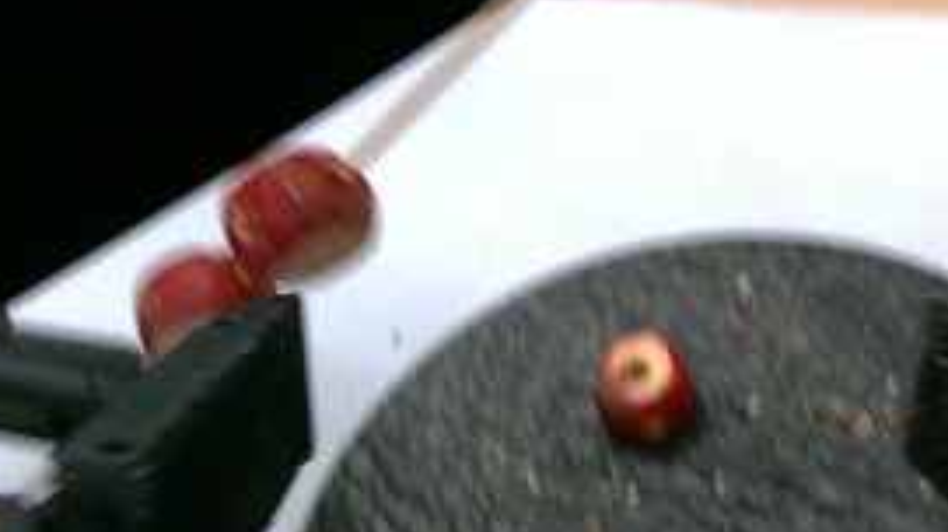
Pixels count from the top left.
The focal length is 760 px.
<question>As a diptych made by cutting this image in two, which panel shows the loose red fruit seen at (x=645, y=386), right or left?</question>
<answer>Right.</answer>
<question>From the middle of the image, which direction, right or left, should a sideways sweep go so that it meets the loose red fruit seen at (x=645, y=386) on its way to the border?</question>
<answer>Right.</answer>
